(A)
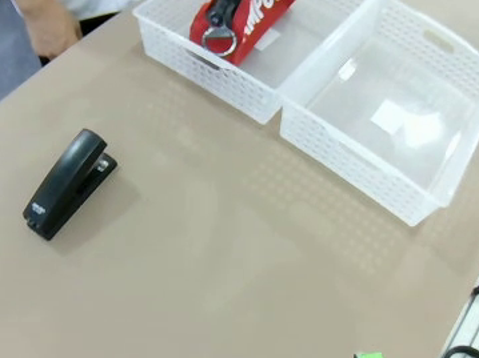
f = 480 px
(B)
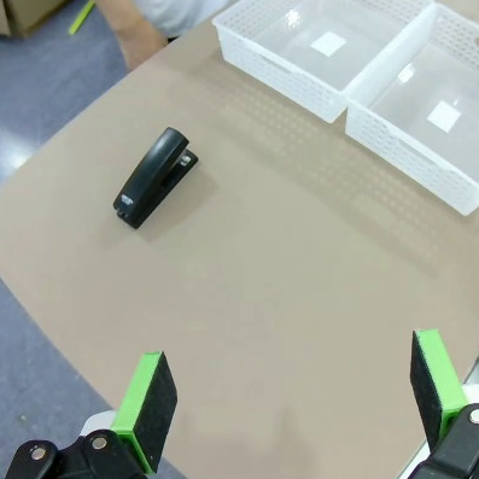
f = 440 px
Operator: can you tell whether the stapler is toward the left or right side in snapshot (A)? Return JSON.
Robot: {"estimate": "left"}
